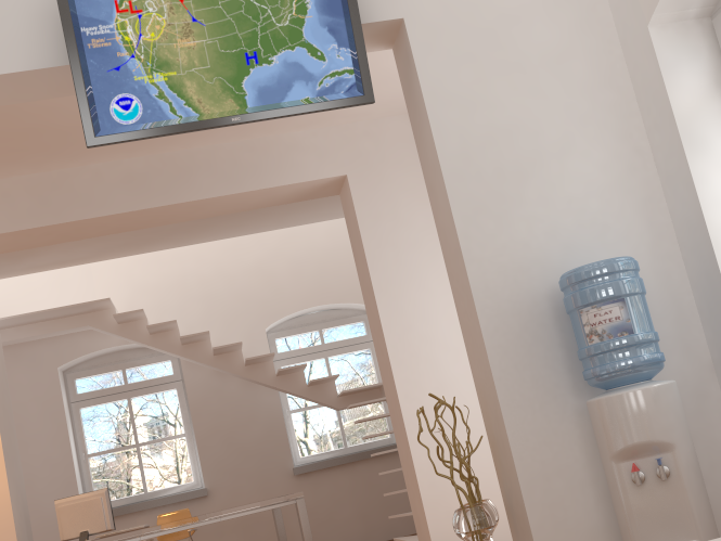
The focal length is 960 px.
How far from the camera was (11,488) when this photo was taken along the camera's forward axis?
27.8 feet

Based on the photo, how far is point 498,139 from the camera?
4859 mm

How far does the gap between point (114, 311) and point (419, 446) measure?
4.45m

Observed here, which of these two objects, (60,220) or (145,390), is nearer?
(60,220)

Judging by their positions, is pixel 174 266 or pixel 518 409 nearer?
pixel 518 409

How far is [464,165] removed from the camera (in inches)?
189

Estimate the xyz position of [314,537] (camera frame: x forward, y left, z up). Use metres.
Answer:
(10.48, 0.50, -2.92)

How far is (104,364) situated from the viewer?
10954mm

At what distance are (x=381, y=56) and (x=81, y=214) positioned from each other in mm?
2441

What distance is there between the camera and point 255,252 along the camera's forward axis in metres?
11.1

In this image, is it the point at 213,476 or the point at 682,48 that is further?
the point at 213,476

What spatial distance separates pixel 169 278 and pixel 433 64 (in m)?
6.63

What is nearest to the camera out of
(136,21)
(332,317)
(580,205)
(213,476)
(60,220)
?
(136,21)

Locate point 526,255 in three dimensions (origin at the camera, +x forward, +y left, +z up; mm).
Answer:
(4734, -820, 75)

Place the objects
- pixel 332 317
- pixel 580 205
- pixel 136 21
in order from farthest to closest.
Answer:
pixel 332 317
pixel 580 205
pixel 136 21

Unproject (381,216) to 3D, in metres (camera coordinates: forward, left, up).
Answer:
(7.26, -0.16, 0.41)

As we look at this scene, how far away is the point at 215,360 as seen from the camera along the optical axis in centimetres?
1012

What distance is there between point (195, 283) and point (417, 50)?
6.54 metres

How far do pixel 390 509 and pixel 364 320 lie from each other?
87.9 inches

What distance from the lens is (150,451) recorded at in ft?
41.0

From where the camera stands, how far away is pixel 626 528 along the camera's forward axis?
4196 millimetres

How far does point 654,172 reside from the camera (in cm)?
493

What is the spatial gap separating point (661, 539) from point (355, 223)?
383 centimetres
